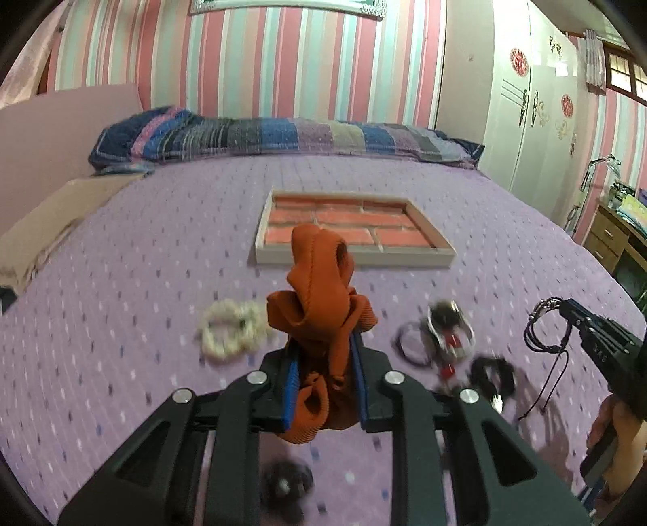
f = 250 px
Please identify which of point (x=305, y=156) and point (x=217, y=282) is nearest the camera. Answer in JSON. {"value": "point (x=217, y=282)"}
How far is point (x=217, y=282) located from point (x=254, y=357)? Use m. No need to be exact. Answer in JSON. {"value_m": 0.14}
If I'm looking through this camera, how far away is point (x=254, y=357)? Use m. No need to be exact. Answer in JSON. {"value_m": 0.23}
what is distance of point (x=215, y=113) to the camera
Use m. No need to be exact. Answer in JSON. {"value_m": 1.35}
What's the 3D distance point (x=150, y=149) to point (x=305, y=156)? Use m. No need to be exact. Answer in JSON. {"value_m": 0.76}
